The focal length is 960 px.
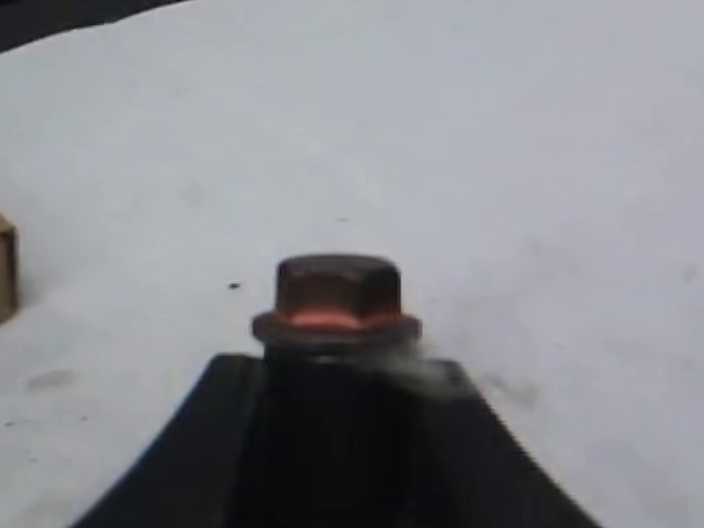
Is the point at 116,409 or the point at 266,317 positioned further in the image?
the point at 116,409

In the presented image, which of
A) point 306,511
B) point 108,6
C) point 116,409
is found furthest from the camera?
point 108,6

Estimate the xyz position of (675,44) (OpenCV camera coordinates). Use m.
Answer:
(0.207, -0.141, 0.615)

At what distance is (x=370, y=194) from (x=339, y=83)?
0.105m

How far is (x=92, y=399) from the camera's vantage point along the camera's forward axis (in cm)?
33.9

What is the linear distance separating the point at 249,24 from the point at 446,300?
0.833ft

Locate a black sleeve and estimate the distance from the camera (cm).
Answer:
(327,493), 10.9 cm

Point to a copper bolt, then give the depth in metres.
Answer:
(337,300), 0.112 metres

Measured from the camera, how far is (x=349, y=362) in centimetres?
10.7

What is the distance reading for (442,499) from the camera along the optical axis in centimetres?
9.4

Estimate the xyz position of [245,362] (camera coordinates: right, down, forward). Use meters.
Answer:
(-0.012, 0.011, 0.114)

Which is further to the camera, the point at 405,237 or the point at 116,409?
the point at 405,237

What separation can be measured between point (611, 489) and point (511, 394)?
4.8 centimetres

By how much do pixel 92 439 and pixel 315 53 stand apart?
0.969ft

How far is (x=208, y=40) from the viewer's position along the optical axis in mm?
549

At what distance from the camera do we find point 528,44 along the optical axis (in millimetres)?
591

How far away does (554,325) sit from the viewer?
397mm

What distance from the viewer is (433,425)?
10.0 centimetres

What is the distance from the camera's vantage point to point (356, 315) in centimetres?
11.2
